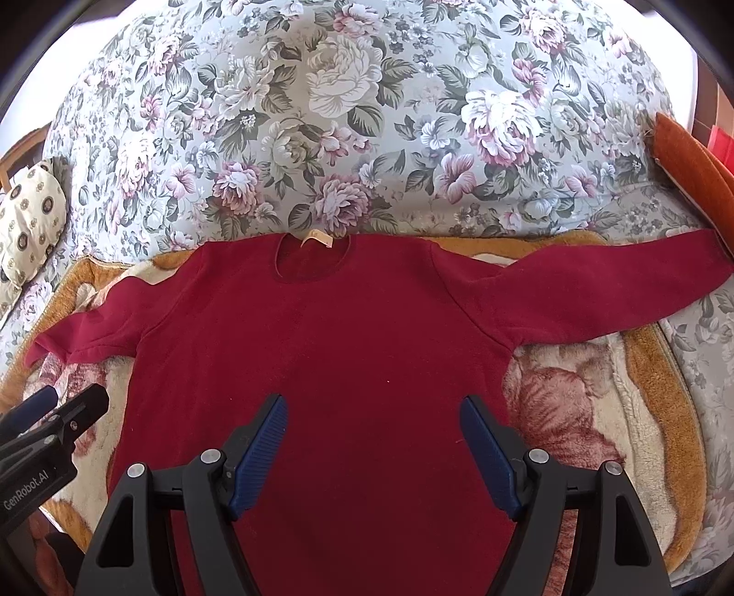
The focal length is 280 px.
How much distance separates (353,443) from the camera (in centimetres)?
18.1

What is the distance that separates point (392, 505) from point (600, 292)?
11.30 inches

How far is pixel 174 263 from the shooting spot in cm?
36.5

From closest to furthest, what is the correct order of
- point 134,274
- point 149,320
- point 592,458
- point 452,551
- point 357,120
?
point 452,551 < point 592,458 < point 149,320 < point 357,120 < point 134,274

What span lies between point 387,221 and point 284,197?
14.4 cm

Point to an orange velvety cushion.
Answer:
(688,170)

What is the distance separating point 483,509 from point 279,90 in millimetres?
498

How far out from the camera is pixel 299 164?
0.319 metres

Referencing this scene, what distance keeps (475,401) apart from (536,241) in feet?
1.155

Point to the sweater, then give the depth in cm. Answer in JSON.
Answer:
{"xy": [330, 358], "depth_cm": 22.7}

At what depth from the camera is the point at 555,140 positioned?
0.890ft

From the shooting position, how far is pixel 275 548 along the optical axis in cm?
13.2

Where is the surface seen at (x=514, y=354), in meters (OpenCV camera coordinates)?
(0.127, 0.027, 0.224)

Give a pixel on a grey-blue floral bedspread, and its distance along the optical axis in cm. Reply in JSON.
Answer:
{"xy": [367, 115], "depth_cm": 29.0}

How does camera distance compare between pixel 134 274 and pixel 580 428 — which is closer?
pixel 580 428

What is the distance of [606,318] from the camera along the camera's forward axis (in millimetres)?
219

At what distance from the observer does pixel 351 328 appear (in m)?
0.246

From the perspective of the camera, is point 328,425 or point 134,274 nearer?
point 328,425

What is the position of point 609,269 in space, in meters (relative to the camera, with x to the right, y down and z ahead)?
(0.283, -0.063, 0.241)

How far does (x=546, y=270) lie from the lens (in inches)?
9.62
